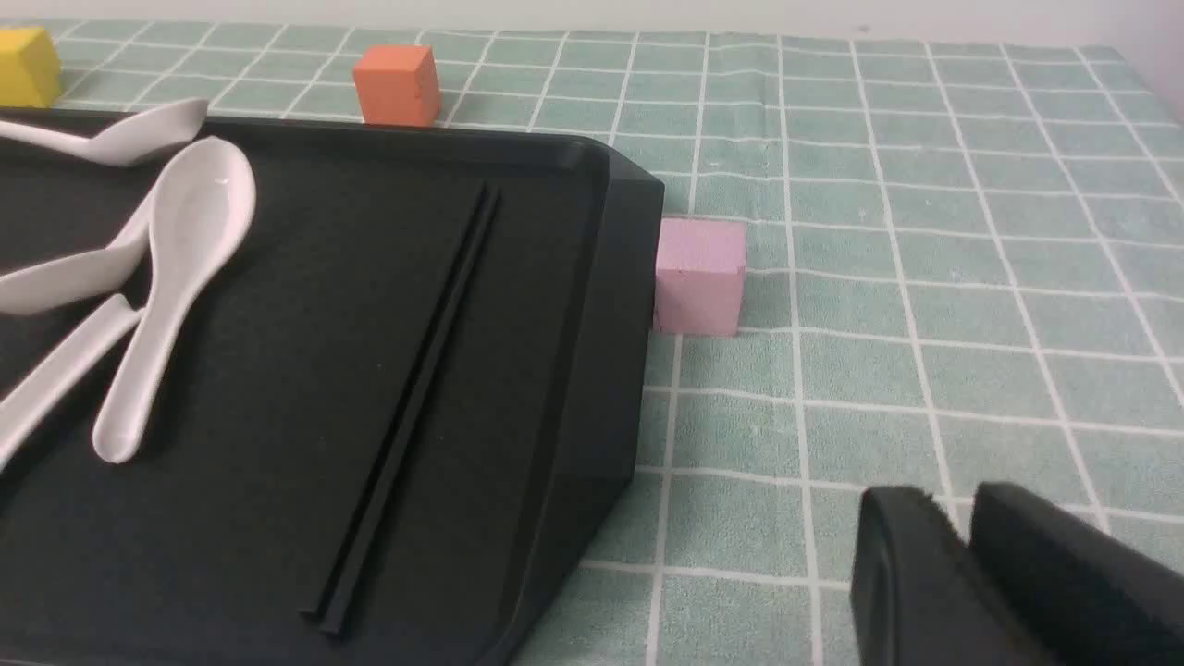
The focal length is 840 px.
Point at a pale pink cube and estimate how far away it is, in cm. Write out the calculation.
Pixel: (700, 276)
Endpoints: (696, 335), (703, 219)
Apparent size = √((703 − 696)² + (335 − 219)²) = 116 px
True size ≈ 4.6 cm
Distance from the camera = focal length × true size ÷ apparent size = 840 × 4.6 ÷ 116 = 33.3 cm
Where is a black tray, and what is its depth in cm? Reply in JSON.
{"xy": [277, 369], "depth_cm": 31.9}
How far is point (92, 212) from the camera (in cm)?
40.0
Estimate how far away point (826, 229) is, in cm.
38.9
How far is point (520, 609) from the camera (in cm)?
22.9
